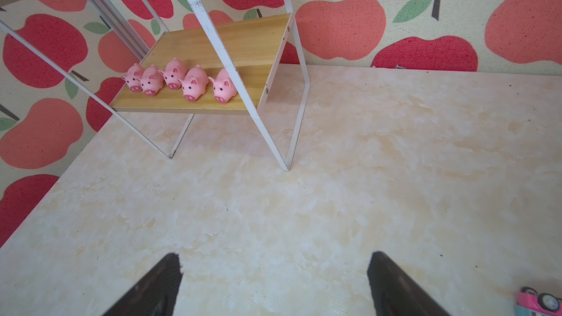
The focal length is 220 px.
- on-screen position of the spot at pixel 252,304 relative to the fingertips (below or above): Below.
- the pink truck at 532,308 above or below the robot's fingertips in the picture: Below.
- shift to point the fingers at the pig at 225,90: Left: 5.9 cm / up: 0.9 cm.
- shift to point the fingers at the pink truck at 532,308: Right: 25.6 cm / down: 15.3 cm.
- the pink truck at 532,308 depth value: 21.9 cm.
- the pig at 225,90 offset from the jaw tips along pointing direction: 21.9 cm.
